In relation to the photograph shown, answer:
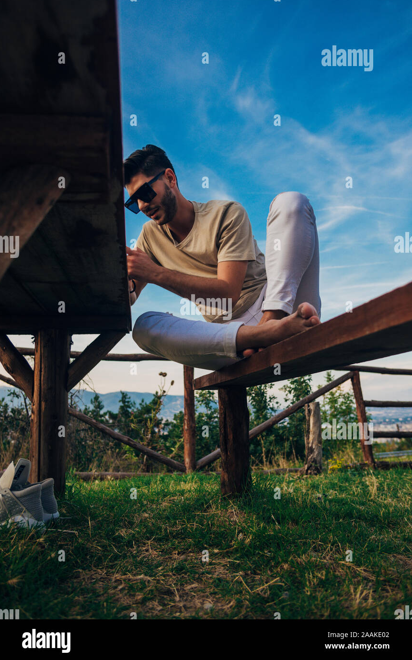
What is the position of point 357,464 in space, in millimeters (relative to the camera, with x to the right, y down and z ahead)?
(2171, 1919, 5851)

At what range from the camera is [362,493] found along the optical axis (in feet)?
11.7

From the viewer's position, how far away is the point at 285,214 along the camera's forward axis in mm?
2138

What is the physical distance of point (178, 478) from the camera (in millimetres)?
4529

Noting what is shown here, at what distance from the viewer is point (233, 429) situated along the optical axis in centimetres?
307

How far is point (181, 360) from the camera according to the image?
2418mm

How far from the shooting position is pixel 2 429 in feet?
20.6

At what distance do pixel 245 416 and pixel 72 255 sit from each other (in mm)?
1802

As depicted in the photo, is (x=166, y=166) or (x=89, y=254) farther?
(x=166, y=166)

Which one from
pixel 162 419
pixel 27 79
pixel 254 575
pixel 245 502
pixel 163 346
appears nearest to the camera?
pixel 27 79

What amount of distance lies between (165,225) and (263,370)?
5.10ft

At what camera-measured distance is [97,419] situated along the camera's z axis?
701cm

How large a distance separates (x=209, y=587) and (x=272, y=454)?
5.21 meters

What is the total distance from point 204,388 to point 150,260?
1.18m

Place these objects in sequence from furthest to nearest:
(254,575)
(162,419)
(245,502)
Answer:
(162,419) > (245,502) > (254,575)

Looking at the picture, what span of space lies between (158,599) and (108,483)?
2.68m

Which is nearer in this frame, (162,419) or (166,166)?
(166,166)

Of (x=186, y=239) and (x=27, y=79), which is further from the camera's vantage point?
(x=186, y=239)

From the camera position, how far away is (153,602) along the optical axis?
5.27ft

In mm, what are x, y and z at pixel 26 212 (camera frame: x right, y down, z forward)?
(-524, -342, 1188)

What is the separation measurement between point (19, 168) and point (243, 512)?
2.26 metres

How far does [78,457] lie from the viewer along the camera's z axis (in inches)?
241

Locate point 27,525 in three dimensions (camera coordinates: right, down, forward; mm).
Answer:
(-921, 1008, 2102)
